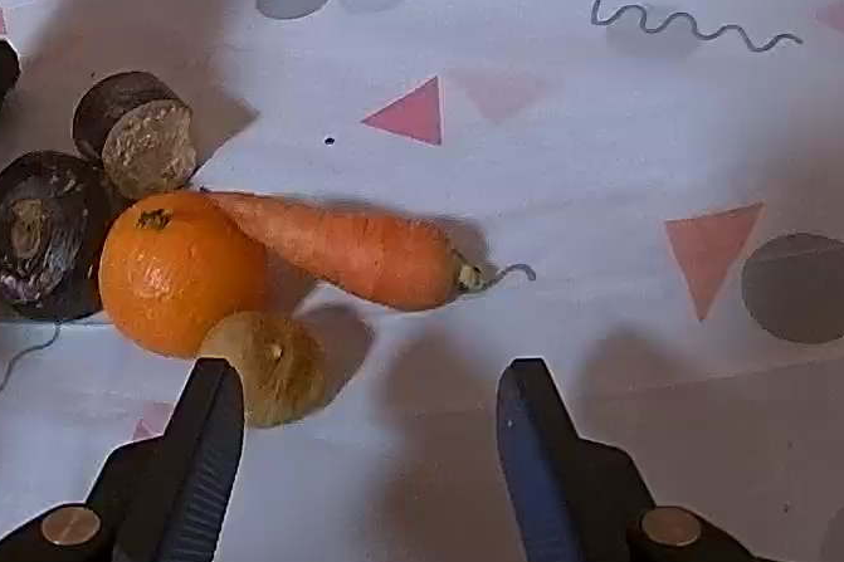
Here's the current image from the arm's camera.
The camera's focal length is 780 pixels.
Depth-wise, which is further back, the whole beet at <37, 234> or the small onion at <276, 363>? The whole beet, by depth.
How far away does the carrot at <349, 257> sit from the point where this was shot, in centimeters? It's about 17.0 cm away.
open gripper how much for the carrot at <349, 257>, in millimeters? 18 mm wide.
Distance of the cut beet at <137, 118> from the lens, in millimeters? That's 210 mm.
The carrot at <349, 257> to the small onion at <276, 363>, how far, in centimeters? It's about 3.0 cm.
